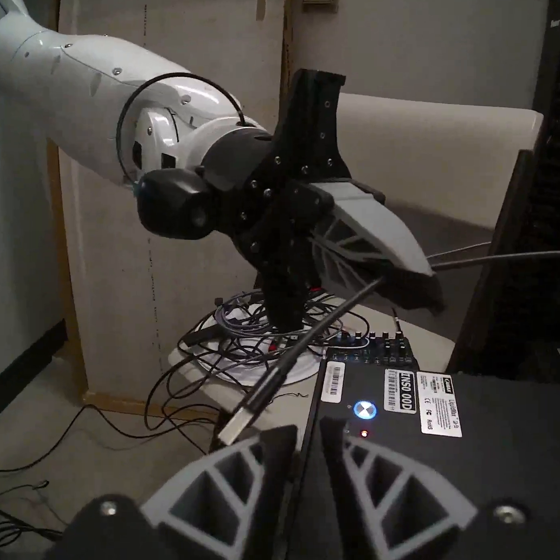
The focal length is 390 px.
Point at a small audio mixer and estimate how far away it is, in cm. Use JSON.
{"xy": [389, 351], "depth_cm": 66.4}
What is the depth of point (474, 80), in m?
0.870
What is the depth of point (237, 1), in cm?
77.9
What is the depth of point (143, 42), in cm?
83.5
